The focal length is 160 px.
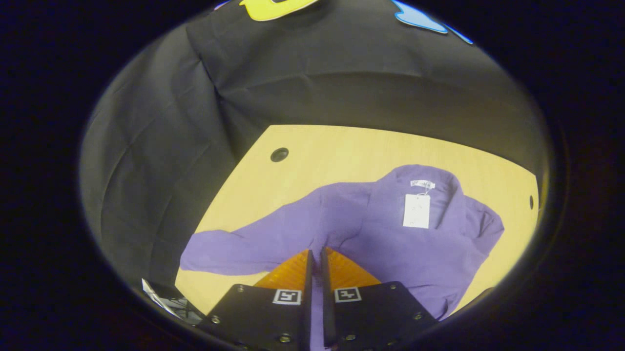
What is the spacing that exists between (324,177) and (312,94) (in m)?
0.287

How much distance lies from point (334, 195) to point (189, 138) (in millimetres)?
894

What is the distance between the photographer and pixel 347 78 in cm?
31.6

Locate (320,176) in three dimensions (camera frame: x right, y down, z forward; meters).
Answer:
(0.017, -0.009, 0.365)

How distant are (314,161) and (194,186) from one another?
2.806 ft

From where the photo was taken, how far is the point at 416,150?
1.103ft

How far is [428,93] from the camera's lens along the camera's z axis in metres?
0.238

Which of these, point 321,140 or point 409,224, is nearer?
point 409,224

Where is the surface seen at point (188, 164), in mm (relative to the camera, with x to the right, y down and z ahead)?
(-744, -102, 715)

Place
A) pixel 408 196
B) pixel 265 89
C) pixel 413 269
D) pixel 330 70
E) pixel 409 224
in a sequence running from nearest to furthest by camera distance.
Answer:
pixel 413 269
pixel 409 224
pixel 408 196
pixel 330 70
pixel 265 89

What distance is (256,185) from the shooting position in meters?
0.401

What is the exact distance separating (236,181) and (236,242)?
0.740 feet

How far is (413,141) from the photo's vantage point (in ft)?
1.180

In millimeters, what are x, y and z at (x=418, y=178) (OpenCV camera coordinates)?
(214, -2, 270)

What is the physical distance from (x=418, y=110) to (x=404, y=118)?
2.07 inches

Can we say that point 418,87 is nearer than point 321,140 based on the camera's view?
Yes

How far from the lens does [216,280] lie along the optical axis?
235 millimetres

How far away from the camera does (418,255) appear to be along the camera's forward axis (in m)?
0.177

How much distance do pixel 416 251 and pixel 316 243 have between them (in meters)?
0.168

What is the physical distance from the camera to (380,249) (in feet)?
0.675

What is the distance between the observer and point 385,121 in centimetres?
38.5

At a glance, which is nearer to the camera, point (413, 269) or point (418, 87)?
point (413, 269)

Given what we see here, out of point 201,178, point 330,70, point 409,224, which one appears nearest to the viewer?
point 409,224
